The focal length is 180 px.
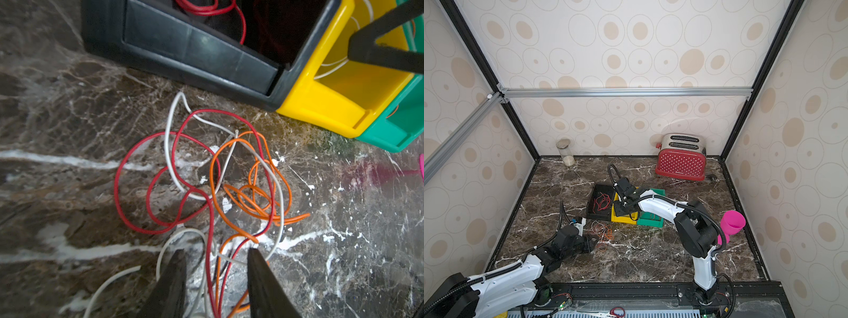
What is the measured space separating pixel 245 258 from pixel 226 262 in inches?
0.71

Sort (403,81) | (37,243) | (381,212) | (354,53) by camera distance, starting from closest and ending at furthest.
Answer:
(37,243) < (354,53) < (403,81) < (381,212)

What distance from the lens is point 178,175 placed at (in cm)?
11.7

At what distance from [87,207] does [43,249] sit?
0.022 m

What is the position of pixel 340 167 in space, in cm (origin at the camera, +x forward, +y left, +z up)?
(21.8, -16.0, -1.0)

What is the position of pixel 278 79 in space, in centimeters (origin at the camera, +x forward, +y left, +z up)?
(11.5, -4.3, 4.9)

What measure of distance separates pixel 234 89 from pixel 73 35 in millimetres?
96

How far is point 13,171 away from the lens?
0.082m

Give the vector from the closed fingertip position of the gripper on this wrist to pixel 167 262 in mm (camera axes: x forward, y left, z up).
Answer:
(12, 29, -7)

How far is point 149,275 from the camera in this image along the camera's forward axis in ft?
0.332

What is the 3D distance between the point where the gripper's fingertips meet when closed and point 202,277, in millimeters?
30

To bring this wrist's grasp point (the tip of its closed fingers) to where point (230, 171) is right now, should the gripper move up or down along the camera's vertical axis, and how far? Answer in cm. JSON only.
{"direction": "up", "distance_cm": 4.1}

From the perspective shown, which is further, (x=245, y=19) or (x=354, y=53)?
(x=245, y=19)

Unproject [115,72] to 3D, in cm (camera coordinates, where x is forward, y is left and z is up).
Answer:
(11.0, 5.8, 4.9)

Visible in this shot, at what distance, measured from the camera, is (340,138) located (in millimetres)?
230

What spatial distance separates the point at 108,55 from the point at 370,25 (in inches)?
6.28

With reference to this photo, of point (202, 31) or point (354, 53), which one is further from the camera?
point (354, 53)

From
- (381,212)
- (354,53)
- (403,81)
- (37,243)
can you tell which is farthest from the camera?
(381,212)

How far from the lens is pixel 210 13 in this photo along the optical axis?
5.51 inches

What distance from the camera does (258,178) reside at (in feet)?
0.497

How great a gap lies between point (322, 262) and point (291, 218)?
60 millimetres

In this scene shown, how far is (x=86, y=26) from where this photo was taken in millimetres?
74

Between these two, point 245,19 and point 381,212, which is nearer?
point 245,19

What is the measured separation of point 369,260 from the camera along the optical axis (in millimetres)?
217

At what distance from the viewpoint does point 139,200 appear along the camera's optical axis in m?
0.105

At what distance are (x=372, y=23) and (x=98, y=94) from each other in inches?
6.93

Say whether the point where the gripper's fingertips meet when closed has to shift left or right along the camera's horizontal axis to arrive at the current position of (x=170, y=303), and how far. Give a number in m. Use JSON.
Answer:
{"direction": "left", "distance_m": 0.018}
